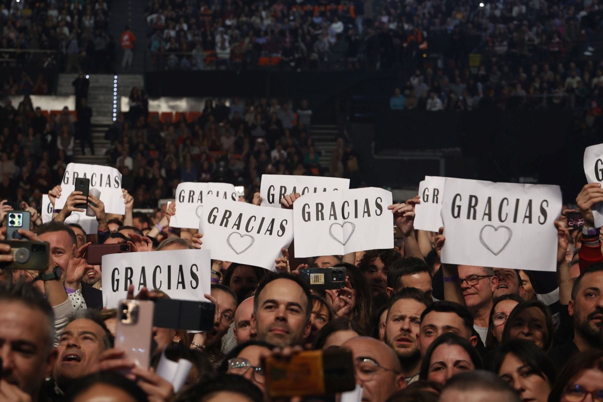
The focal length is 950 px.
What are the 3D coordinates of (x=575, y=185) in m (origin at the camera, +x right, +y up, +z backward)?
(5.44, 0.30, -18.87)

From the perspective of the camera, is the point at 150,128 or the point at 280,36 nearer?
the point at 150,128

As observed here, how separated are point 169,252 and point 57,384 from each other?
1183 mm

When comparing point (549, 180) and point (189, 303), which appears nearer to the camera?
point (189, 303)

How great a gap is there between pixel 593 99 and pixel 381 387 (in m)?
18.0

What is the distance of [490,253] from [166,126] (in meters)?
16.1

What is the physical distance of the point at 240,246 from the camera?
6.86 meters

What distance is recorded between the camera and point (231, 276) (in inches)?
276

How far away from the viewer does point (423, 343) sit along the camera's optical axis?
15.7ft

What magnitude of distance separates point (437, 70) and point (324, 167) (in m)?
4.23

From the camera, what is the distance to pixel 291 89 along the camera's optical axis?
23.3m

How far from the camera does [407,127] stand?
2074 cm

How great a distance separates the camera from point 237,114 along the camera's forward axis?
21509 millimetres

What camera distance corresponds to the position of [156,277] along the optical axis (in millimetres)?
5299

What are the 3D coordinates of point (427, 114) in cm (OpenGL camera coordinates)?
(275, 189, -2061)

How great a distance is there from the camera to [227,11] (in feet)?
90.4

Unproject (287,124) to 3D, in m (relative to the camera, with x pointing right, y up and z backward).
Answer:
(-0.32, 1.75, -21.70)

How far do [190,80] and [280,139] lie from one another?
394cm

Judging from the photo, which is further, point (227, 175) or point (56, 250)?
point (227, 175)

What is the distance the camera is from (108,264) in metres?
5.32

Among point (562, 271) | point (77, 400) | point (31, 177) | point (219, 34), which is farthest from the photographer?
point (219, 34)

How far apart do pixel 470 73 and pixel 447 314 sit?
60.9ft

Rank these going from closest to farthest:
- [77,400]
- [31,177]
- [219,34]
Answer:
[77,400]
[31,177]
[219,34]
